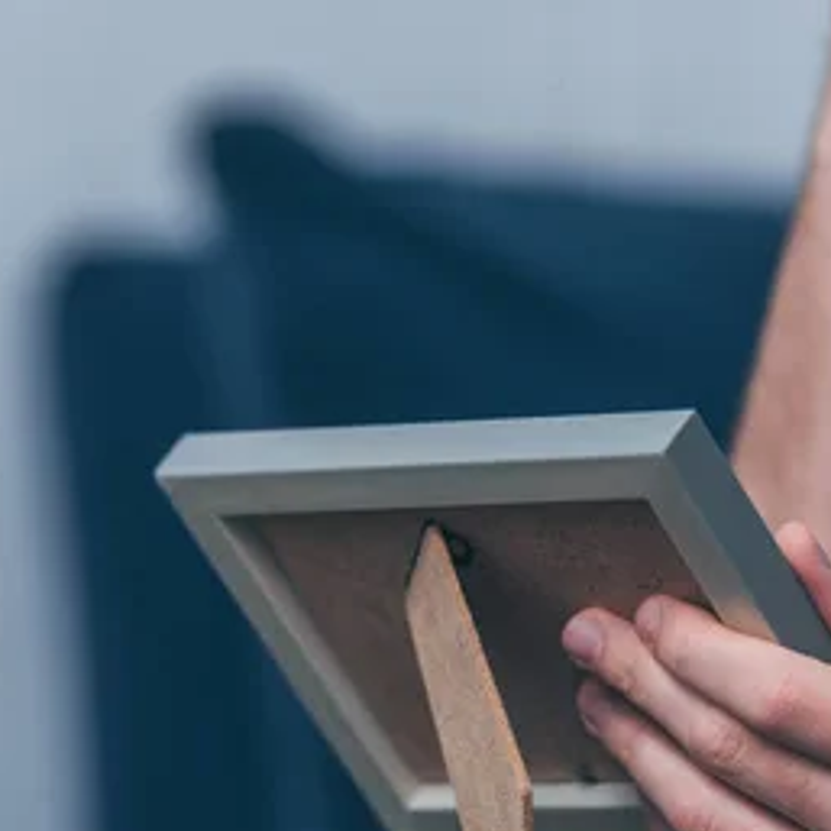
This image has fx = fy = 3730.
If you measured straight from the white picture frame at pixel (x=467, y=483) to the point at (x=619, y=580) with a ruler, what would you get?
A straight line from the white picture frame at pixel (x=467, y=483) to the point at (x=619, y=580) would be 2.2 inches long.
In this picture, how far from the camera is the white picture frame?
The camera is separated from the white picture frame by 37.9 inches.
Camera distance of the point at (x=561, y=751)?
Relative to the camera, the point at (x=561, y=751) sits at a depth of 42.3 inches.
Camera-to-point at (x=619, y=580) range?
By my estimate, the point at (x=619, y=580) is 39.1 inches from the camera.
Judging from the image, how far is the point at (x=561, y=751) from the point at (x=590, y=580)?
The actual distance between the point at (x=561, y=751) and the point at (x=590, y=580) is close to 3.5 inches.
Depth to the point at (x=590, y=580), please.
Looking through the camera, the point at (x=590, y=580) is about 39.3 inches away.
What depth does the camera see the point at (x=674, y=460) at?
Measured from the camera, the point at (x=674, y=460) is 36.8 inches away.
